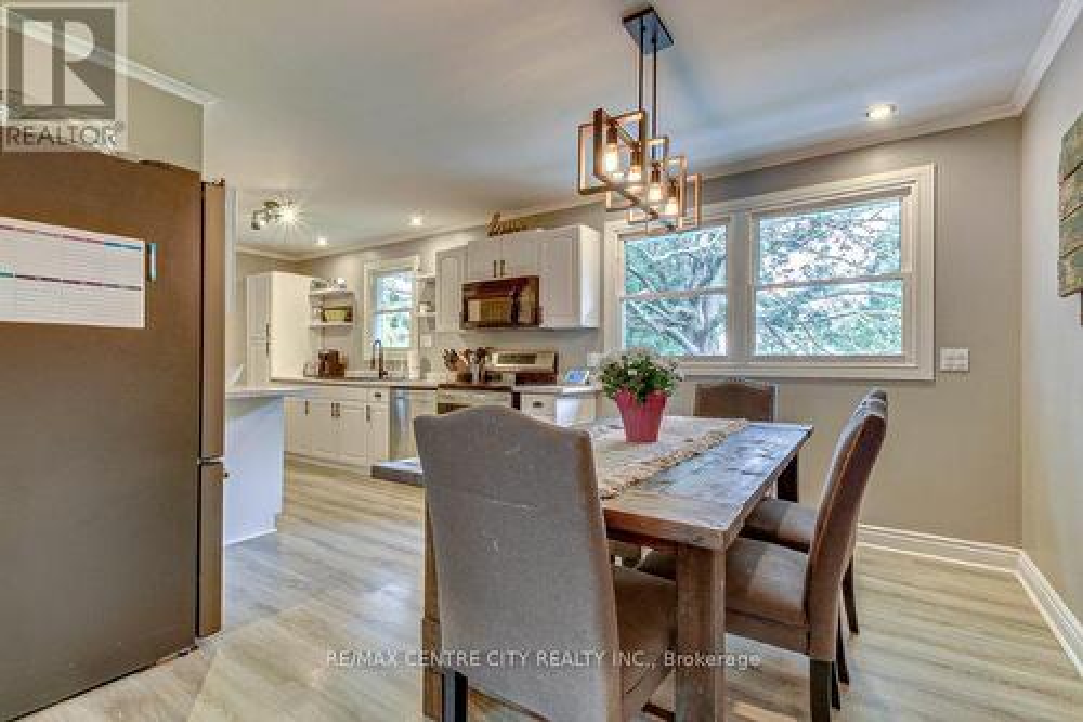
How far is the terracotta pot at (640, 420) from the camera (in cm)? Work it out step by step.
Edges: (613, 398), (668, 398)
Physical size ≈ 21.5 cm
Size in the image = 668 - 613 = 55 px
Focal length ≈ 520 px
Distance from the camera = focal length × physical size / size in the image = 520 × 21.5 / 55 = 203.3 cm
